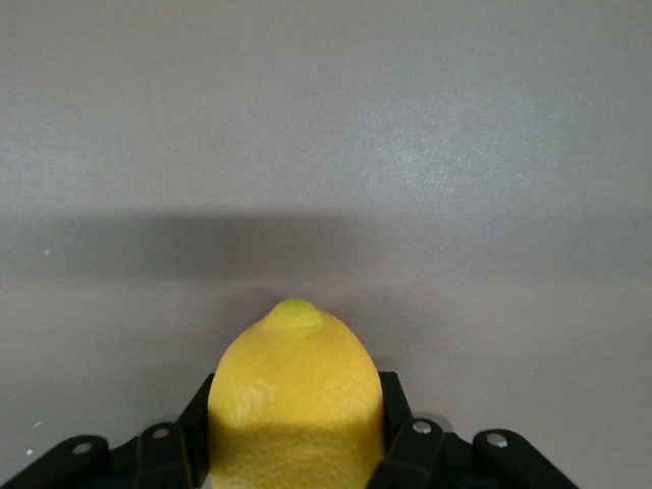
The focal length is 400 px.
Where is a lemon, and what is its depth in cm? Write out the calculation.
Pixel: (295, 397)
Opposite edges: (210, 393), (381, 393)
Span in pixels = 381 - 210 = 171 px
Physical span: about 5.8 cm
Distance from the camera = focal length * physical span / span in pixels = 400 * 5.8 / 171 = 13.6 cm
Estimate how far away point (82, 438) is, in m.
0.106
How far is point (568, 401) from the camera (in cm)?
18.2
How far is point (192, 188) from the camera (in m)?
0.170
